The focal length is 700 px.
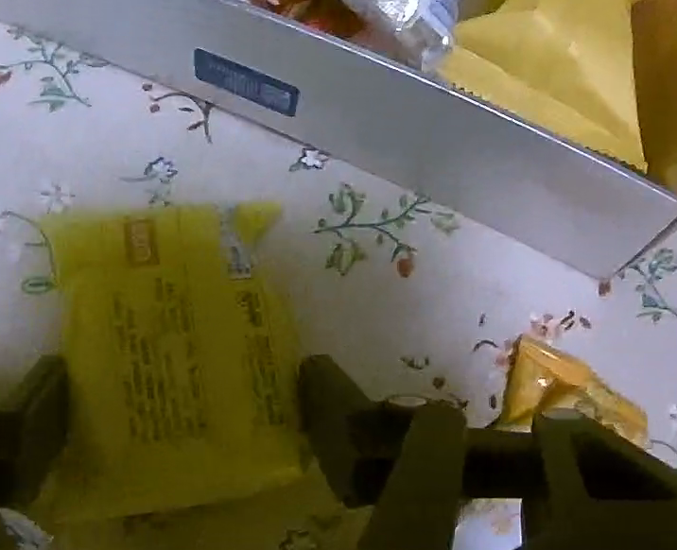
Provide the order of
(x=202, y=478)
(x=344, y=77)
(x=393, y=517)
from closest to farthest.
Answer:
(x=393, y=517), (x=202, y=478), (x=344, y=77)

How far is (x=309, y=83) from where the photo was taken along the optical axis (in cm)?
17.8

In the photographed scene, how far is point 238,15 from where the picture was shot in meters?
0.166

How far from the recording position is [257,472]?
12.9cm

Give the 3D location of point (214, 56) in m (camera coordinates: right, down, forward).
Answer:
(-0.032, -0.059, 0.180)

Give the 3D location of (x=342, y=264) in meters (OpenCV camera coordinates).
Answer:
(0.001, -0.003, 0.189)

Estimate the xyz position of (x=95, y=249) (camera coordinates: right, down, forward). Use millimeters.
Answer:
(-50, -5, 141)

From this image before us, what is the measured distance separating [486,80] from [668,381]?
4.20 inches

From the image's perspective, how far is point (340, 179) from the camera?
0.661ft

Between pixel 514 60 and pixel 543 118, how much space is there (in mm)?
19

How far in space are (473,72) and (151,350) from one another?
0.124m

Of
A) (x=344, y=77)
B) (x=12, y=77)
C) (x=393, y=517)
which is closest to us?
(x=393, y=517)

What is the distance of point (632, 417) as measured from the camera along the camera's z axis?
7.34 inches

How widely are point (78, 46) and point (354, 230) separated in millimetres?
103

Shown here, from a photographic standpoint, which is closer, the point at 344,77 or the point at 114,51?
the point at 344,77

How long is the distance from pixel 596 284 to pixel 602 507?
5.70 inches

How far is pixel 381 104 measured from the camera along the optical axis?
17.7 cm

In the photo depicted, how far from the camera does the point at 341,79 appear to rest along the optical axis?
174 mm

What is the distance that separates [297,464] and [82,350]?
1.86 inches

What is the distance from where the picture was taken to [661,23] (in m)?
0.226

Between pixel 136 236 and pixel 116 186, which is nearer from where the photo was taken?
pixel 136 236

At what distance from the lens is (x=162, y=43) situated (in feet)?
0.608

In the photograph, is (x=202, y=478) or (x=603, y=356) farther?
(x=603, y=356)
